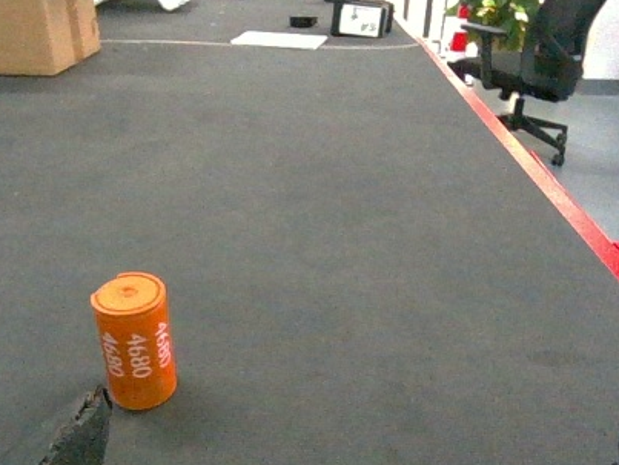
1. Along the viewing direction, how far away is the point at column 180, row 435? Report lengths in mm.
That's 380 mm.
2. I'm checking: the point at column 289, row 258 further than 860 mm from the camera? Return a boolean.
False
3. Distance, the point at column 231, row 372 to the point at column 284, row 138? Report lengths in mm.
Estimated: 526 mm.
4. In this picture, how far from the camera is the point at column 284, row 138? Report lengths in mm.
Depth: 905 mm.
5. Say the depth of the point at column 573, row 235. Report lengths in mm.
Around 661 mm.
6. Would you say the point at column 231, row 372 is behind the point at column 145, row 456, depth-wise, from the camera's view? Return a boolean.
True
